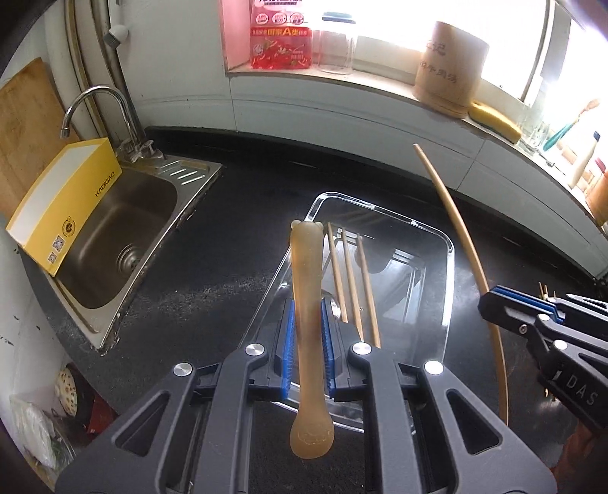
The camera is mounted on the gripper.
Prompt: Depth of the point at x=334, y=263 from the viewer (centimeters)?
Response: 30.5 cm

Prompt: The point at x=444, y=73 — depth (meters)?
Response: 0.205 m

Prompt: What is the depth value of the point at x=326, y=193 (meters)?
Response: 0.319 m

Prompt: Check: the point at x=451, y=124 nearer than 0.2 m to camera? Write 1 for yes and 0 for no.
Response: 0

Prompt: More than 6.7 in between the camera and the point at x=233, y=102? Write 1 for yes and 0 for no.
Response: 1

